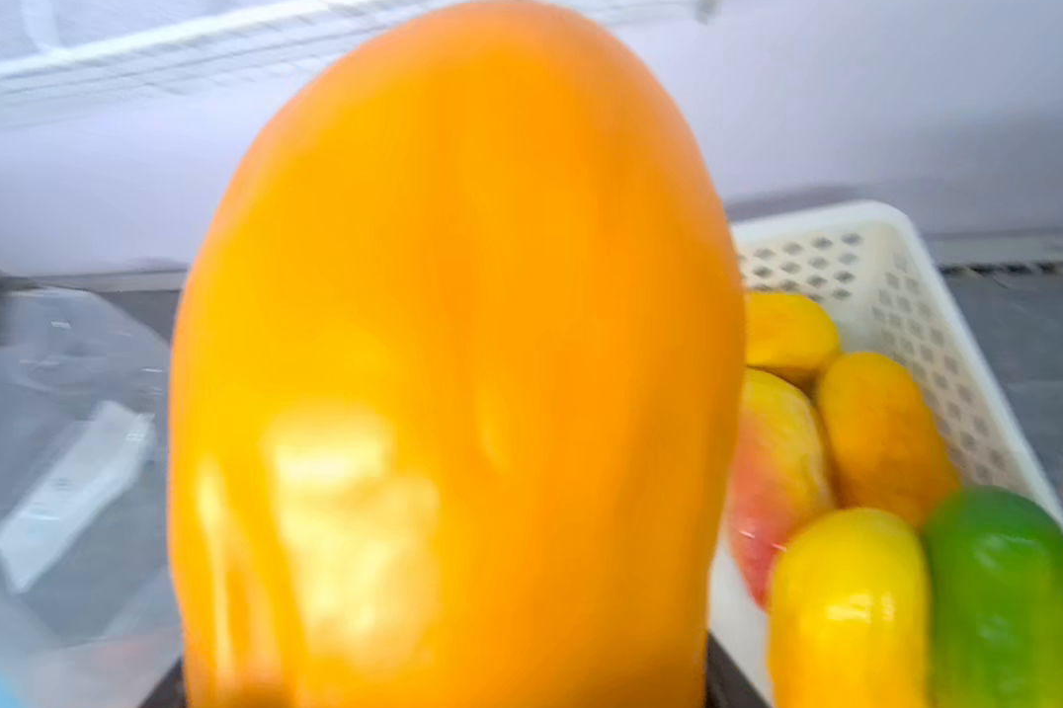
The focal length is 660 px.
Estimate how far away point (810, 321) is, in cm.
37.1
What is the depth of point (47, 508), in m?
0.516
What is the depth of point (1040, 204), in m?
0.376
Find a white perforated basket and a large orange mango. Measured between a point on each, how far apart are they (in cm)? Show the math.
White perforated basket: at (850, 255), depth ≈ 37.1 cm
Large orange mango: at (461, 325), depth ≈ 6.2 cm
Offset across the image ≈ 22.8 cm
Depth offset = 37.1 − 6.2 = 30.9 cm
Total distance = √(offset across the image² + depth offset²) = √(22.8² + 30.9²) = 38.4 cm
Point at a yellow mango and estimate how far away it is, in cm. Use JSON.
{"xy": [889, 456], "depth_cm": 31.9}
